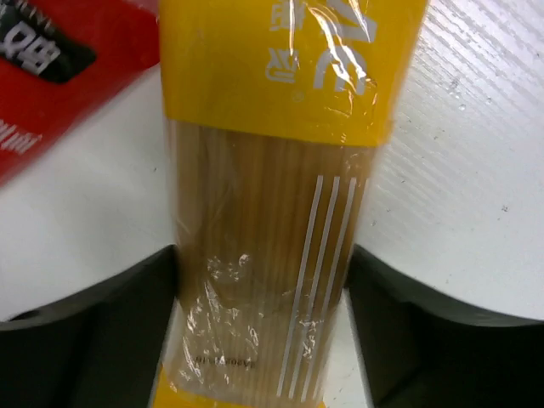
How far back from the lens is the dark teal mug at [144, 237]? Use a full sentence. This image doesn't seem to have a dark teal mug in it.
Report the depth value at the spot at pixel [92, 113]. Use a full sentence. The photo places the spot at pixel [92, 113] at a depth of 125 mm.
